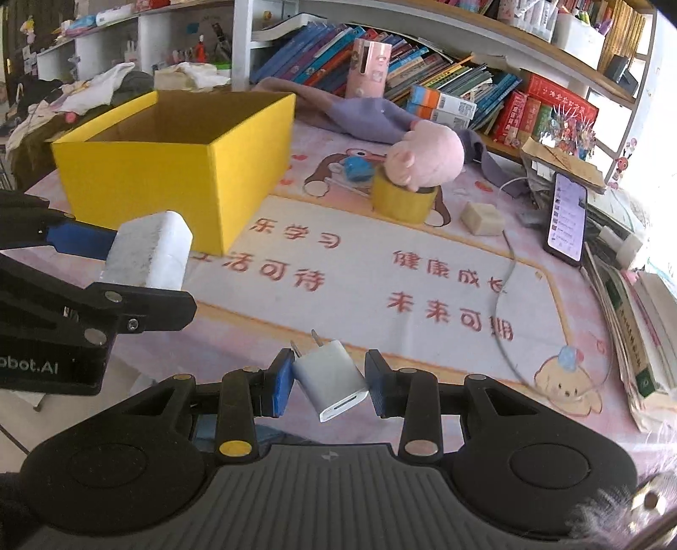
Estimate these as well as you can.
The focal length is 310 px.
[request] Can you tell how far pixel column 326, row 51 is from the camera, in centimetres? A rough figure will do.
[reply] 60 cm.
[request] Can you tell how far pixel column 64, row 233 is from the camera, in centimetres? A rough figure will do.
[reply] 12 cm.
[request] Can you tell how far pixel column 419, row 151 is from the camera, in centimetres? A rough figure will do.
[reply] 32 cm.
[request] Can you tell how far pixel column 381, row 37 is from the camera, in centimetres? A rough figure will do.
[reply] 55 cm.
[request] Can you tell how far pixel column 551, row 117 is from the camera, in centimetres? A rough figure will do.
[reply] 50 cm.
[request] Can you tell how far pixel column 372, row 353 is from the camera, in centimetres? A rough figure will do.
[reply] 13 cm.
